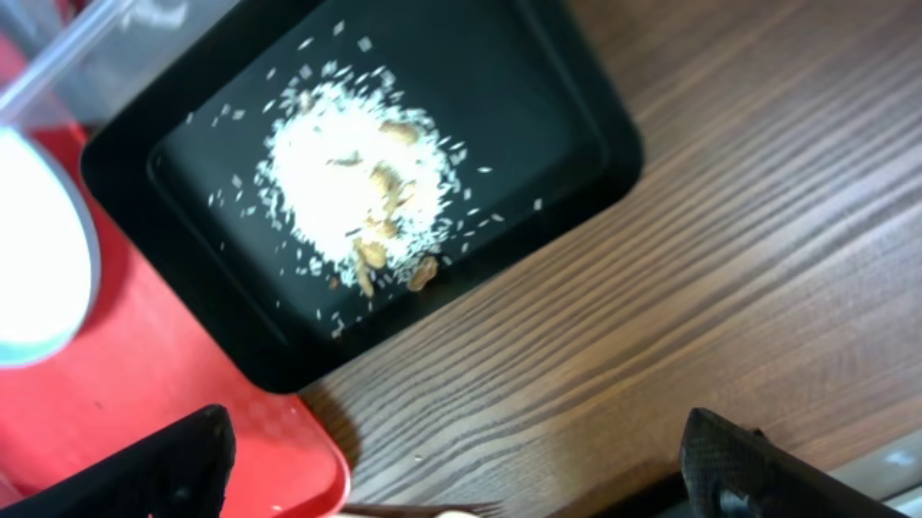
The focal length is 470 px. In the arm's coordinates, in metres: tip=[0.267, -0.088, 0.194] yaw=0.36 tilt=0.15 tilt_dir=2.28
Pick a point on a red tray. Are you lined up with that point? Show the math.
Red tray: pixel (141, 369)
Going straight down, the gripper lands at: (475, 222)
Offset right in the picture ≈ -0.245 m
Offset up in the picture ≈ -0.117 m
Picture right, in the arm's axes = (cos(yaw), sin(yaw)) = (cos(0.36), sin(0.36)) = (0.936, 0.352)
Picture up, in the arm's axes = (-sin(yaw), cos(yaw)) = (-0.352, 0.936)
Move = offset right × picture right + offset up × picture up = -0.245 × (0.936, 0.352) + (-0.117) × (-0.352, 0.936) = (-0.188, -0.196) m
New position = tip + move = (0.267, -0.088) + (-0.188, -0.196) = (0.079, -0.284) m
Length of the move = √((-0.188)² + (-0.196)²) = 0.272 m
Lined up (within 0.02 m)? 0.272 ≥ 0.02, so no
